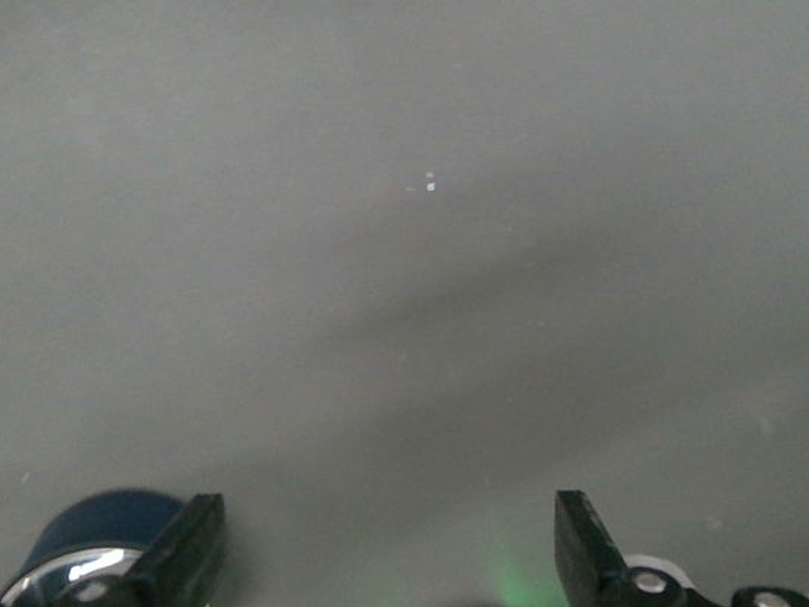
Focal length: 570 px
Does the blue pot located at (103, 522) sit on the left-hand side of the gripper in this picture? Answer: yep
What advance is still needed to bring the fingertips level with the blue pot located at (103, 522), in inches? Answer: Approx. 12.5 inches.
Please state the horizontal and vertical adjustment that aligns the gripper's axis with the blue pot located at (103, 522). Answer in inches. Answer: Left 10.8 inches and down 5.9 inches.
